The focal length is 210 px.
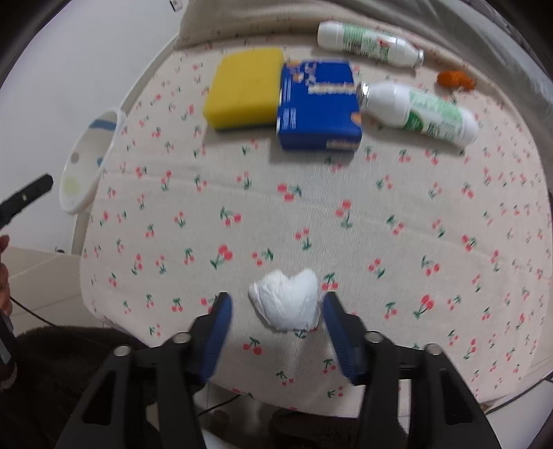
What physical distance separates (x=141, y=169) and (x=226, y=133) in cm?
9.4

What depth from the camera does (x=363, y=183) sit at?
0.140m

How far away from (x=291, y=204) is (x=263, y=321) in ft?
0.268

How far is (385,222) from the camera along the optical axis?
0.132m

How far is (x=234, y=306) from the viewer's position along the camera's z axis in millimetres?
136

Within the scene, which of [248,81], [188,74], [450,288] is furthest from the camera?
[188,74]

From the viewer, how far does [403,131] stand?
0.472ft

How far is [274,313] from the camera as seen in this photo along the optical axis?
113mm

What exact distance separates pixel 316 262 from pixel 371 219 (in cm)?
4.8

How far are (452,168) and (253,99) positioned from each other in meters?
0.169

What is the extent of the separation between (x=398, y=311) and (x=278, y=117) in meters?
0.155

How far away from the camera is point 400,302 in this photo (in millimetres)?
119

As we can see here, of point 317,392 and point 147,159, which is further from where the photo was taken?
point 147,159

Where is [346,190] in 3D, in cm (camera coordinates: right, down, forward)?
(4.8, -2.4, 14.1)

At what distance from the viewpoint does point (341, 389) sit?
11.2cm

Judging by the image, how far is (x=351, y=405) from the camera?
0.106m

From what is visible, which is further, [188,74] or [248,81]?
[188,74]

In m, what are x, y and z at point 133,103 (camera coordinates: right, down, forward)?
(-0.191, -0.168, 0.206)

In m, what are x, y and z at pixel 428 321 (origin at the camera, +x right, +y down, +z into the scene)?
(0.109, 0.066, 0.112)

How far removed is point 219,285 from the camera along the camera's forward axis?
5.54 inches

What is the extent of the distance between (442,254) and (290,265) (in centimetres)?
11.3

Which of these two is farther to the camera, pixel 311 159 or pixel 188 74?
pixel 188 74

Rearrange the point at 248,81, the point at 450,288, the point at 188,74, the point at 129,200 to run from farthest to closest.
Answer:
the point at 188,74 → the point at 129,200 → the point at 248,81 → the point at 450,288
